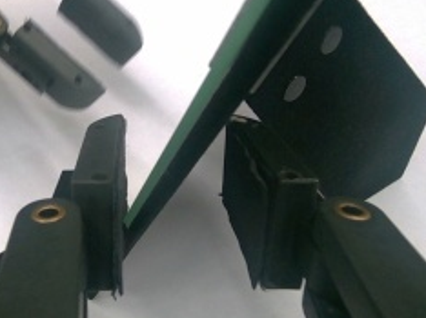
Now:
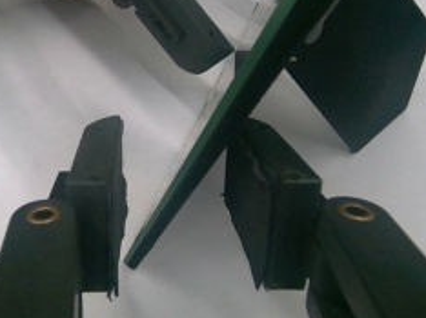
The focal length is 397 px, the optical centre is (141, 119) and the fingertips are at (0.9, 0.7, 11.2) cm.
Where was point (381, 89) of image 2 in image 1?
[373, 154]
